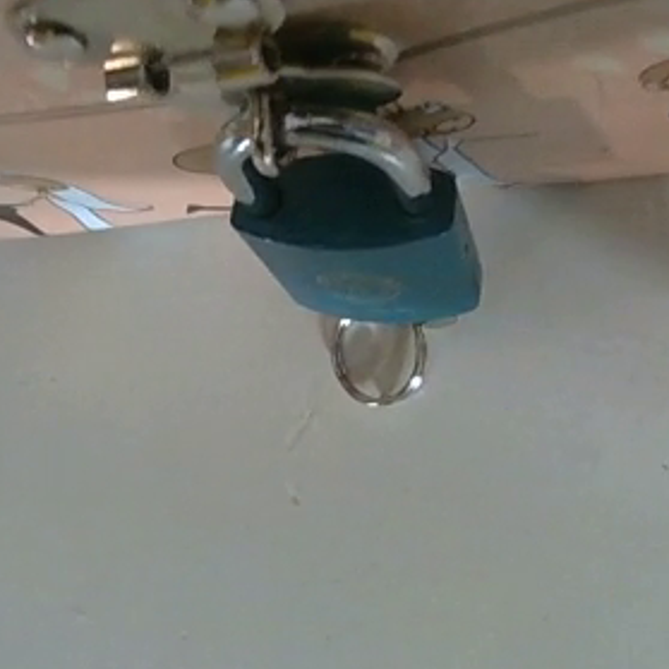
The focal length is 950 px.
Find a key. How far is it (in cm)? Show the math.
Location: (377, 358)
Endpoints: (330, 360), (426, 368)
Span in pixels = sqrt((426 - 330)**2 + (368 - 360)**2) = 96 px
True span ~ 1.5 cm
Depth = focal length * true span / span in pixels = 950 * 1.5 / 96 = 14.8 cm
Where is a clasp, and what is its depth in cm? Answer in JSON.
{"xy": [154, 20], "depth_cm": 7.2}
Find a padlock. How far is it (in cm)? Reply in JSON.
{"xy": [358, 243], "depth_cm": 9.4}
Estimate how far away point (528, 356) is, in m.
0.128
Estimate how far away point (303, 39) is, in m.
0.077
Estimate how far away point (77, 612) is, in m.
0.153
